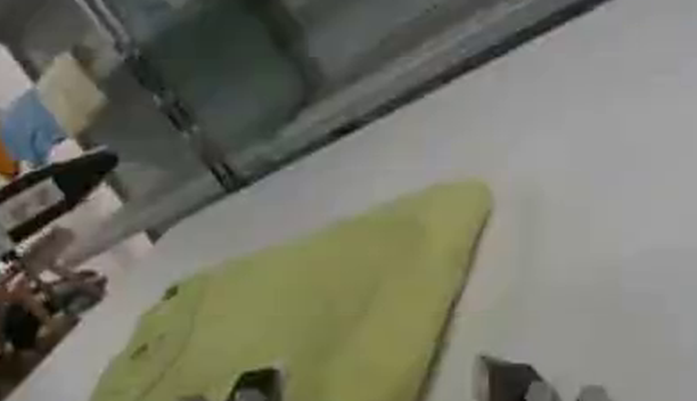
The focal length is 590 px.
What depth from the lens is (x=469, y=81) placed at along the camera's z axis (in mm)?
564

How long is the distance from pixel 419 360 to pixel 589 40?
1.072 feet

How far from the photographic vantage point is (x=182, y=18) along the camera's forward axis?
128.9 cm

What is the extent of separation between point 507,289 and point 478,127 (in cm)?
21.3

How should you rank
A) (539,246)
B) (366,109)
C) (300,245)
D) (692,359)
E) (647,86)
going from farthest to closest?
(366,109)
(300,245)
(647,86)
(539,246)
(692,359)

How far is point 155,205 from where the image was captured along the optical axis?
166.1cm

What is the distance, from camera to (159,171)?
1986mm

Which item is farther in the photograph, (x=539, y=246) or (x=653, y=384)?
(x=539, y=246)

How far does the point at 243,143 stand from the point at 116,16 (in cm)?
33.6

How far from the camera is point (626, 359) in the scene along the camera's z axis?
0.617ft

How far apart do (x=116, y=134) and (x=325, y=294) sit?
71.22 inches

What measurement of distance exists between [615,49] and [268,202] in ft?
1.245

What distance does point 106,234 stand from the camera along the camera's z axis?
5.975 ft

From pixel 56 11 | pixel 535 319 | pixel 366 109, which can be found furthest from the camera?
pixel 56 11

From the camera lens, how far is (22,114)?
1568mm

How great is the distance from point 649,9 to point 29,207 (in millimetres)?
422

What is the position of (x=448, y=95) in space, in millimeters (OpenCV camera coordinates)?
(96, -99, 572)

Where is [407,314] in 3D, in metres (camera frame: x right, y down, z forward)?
(0.029, 0.056, 0.283)

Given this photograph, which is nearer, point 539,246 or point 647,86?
point 539,246

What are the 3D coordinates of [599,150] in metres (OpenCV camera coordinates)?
(0.134, -0.026, 0.311)

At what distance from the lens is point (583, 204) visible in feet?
0.915

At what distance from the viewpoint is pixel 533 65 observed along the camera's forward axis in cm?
49.0
